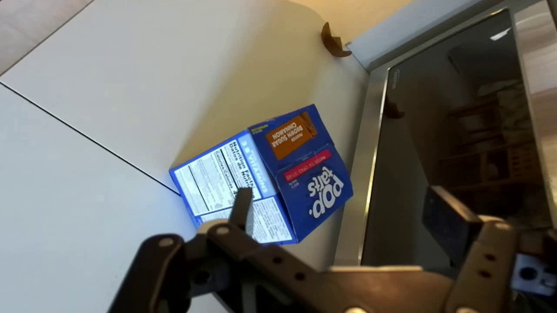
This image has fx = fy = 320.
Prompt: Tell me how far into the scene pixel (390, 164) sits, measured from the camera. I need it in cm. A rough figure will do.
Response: 45 centimetres

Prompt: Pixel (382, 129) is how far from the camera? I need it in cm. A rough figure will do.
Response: 50 centimetres

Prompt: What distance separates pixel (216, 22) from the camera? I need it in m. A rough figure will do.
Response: 0.42 metres

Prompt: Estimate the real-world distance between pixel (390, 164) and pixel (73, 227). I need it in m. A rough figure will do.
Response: 0.38 metres

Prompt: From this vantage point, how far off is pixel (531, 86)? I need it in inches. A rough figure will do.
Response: 14 inches

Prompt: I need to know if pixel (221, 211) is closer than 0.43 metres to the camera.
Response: yes

